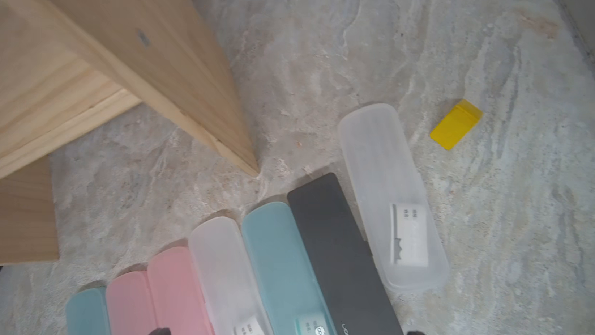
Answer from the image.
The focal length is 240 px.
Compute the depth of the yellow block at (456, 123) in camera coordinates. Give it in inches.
That's 11 in.
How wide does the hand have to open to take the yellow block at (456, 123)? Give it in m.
Somewhere near 0.03 m.
